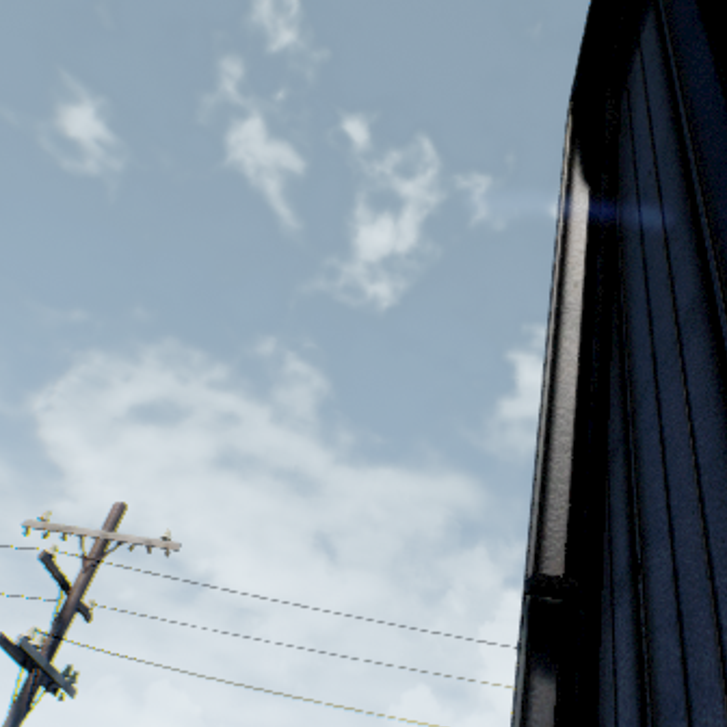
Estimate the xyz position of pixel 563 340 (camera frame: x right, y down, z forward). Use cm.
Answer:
(169, -20, 562)

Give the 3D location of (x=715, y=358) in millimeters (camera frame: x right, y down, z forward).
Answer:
(1605, -28, 2952)

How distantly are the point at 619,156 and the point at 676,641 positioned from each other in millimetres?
4284

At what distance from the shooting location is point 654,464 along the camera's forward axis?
355 centimetres

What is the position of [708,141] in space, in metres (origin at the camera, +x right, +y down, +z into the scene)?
(1.88, -1.21, 3.53)

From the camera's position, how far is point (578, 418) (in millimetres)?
5217

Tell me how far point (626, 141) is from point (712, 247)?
9.14 ft

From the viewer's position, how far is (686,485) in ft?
9.98

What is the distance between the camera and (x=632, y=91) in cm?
568

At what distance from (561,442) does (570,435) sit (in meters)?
0.09

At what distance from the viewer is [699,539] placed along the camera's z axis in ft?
9.17

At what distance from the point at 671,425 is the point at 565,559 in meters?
1.76

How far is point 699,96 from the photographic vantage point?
3806 mm

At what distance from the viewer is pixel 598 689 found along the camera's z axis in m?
3.87

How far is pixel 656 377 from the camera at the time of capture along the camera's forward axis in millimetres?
3753

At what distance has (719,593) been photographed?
2530 mm

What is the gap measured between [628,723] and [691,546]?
3.57ft
